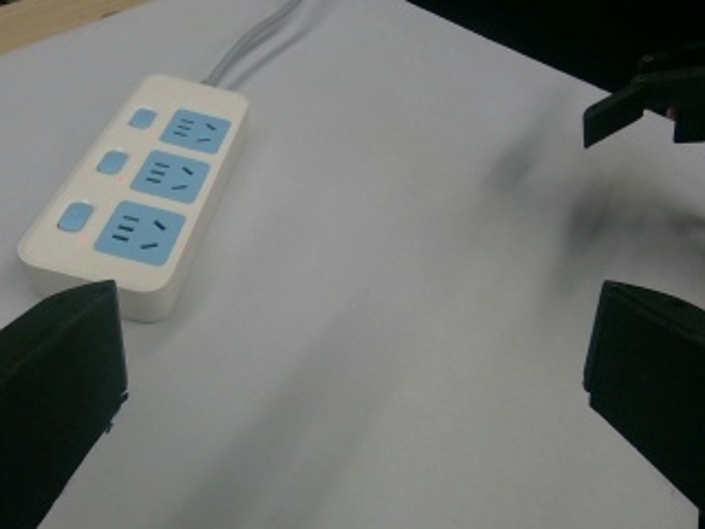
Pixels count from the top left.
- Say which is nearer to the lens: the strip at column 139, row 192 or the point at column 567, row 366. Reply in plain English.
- Of the point at column 567, row 366 and the strip at column 139, row 192, the one nearer the lens is the strip at column 139, row 192.
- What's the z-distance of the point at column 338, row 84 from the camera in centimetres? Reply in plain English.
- The point at column 338, row 84 has a depth from the camera of 39.8 cm.
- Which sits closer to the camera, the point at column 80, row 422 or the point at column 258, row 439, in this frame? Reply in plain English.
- Of the point at column 258, row 439 and the point at column 80, row 422, the one nearer the lens is the point at column 80, row 422.
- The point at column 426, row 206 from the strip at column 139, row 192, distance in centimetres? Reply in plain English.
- The real-world distance between the point at column 426, row 206 and the strip at column 139, row 192 is approximately 18.6 cm.
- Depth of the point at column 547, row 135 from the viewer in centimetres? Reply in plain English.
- The point at column 547, row 135 sits 42.6 cm from the camera.
